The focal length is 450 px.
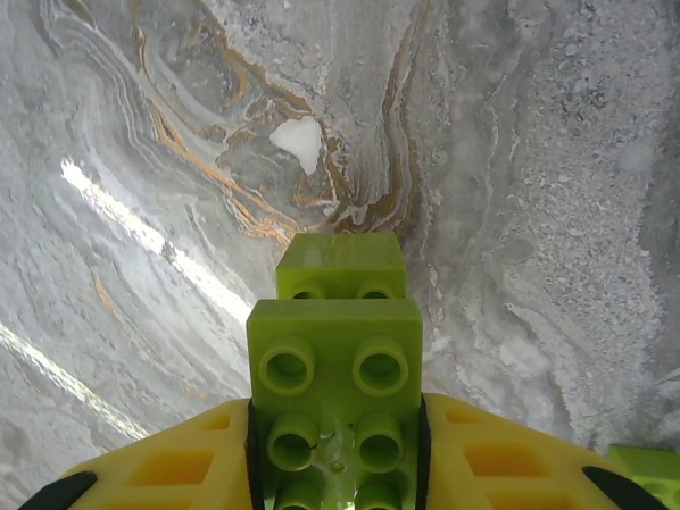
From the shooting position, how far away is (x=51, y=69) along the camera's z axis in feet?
0.543

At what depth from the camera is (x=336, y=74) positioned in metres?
0.163

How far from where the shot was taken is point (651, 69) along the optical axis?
0.158 meters

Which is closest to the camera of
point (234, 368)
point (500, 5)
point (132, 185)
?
point (500, 5)

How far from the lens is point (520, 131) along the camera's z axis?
16.6cm

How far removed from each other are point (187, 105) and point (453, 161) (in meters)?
0.104

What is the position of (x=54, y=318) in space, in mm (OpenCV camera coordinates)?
(-131, 29, 200)

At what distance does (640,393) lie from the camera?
200 mm

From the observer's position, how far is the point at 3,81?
0.168 m

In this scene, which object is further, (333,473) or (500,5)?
(500,5)

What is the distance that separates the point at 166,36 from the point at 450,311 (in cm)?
15.6

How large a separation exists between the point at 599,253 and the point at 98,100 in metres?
0.208

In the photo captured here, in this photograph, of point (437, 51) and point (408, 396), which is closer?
point (408, 396)

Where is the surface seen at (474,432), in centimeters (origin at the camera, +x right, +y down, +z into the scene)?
(2.2, 2.9, 7.4)

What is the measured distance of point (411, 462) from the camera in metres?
0.086

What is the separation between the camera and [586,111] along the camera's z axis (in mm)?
163

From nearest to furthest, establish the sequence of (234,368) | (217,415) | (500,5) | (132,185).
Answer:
1. (217,415)
2. (500,5)
3. (132,185)
4. (234,368)

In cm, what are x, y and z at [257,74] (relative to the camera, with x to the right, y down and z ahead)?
(-3.1, -6.7, 16.4)

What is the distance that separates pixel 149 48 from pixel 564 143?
15.9 cm

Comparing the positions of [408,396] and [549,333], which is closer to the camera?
[408,396]

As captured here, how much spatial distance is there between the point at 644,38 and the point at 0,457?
345mm

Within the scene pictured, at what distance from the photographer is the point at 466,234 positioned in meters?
0.180

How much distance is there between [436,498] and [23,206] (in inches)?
7.77
